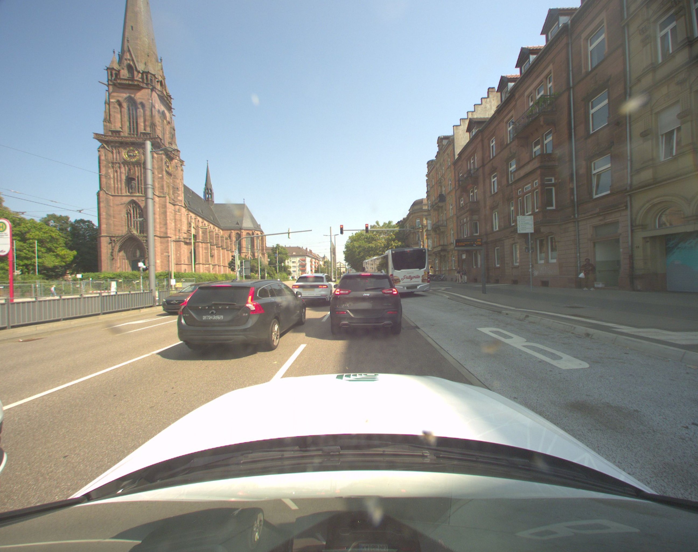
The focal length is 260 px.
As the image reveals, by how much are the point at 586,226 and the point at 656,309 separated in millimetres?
9319

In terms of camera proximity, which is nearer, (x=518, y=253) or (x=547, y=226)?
(x=547, y=226)

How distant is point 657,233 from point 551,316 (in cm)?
986

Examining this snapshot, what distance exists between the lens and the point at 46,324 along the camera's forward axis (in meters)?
8.95

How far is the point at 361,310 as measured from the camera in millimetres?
6282

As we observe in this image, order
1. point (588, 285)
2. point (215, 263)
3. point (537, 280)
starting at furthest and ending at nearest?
point (215, 263) → point (537, 280) → point (588, 285)

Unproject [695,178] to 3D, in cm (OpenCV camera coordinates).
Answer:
(1344, -371, 1028)

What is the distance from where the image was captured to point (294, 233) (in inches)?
921

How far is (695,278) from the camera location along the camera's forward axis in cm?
1106

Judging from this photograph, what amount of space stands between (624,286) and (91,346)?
2112 cm

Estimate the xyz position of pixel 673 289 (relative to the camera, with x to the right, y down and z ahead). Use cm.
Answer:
(1447, 68, 1182)

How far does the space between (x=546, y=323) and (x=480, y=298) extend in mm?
6501

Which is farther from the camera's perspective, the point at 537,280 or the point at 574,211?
the point at 537,280

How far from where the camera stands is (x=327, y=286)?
12996mm

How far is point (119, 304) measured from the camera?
467 inches

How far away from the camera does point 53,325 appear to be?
9180 millimetres

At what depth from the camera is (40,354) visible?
19.2 ft

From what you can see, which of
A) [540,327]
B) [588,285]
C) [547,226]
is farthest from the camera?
[547,226]

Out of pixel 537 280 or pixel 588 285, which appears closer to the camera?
pixel 588 285

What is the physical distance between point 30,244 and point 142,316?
168ft

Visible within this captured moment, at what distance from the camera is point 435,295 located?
624 inches

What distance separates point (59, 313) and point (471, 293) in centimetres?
1883

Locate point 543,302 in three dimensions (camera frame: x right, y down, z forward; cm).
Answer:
(796, 117, 1098)
